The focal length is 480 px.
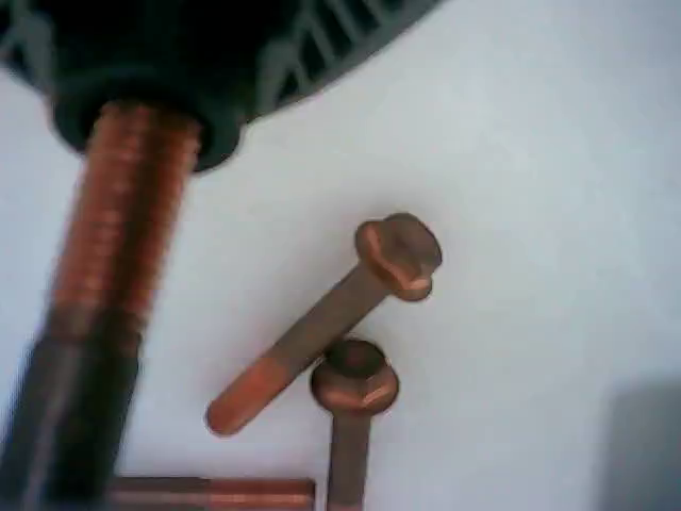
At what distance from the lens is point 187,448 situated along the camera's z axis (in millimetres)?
186

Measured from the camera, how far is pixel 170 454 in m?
0.185

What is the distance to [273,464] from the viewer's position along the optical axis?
0.616ft

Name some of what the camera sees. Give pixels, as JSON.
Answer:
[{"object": "dark sleeve", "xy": [72, 410]}]

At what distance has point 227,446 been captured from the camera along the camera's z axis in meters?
0.187

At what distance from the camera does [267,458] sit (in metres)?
0.188

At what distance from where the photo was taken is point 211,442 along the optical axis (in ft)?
0.614

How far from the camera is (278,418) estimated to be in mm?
191

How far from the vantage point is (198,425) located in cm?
18.8
